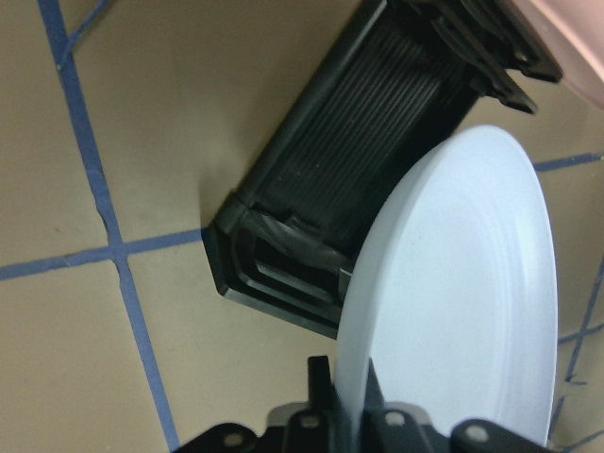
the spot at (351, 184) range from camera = 0.330 m
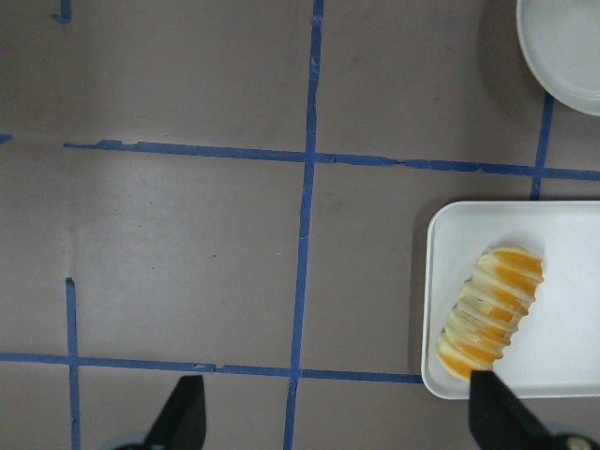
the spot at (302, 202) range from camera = 0.453 m
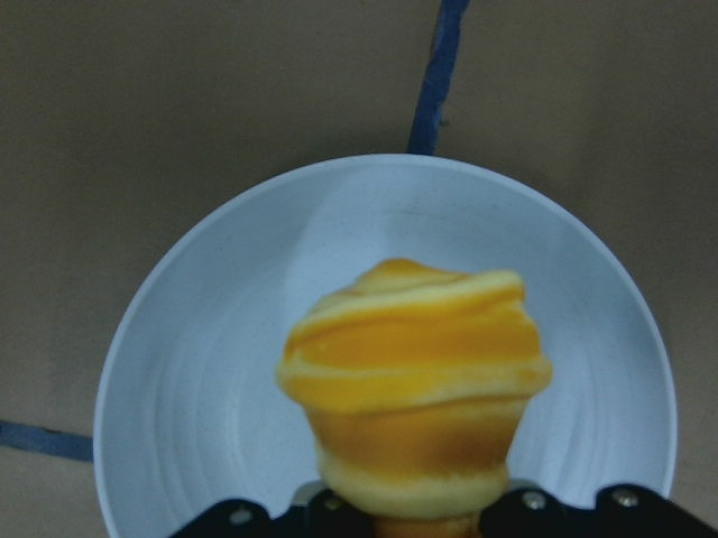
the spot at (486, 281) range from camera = 0.124 m
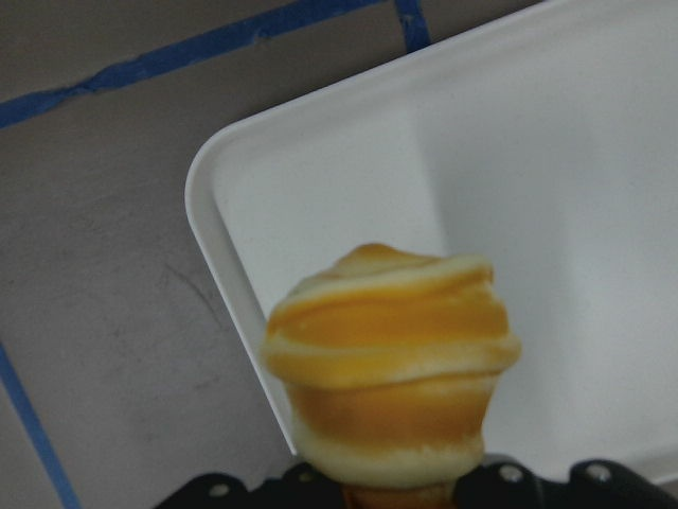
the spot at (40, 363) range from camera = 0.248 m
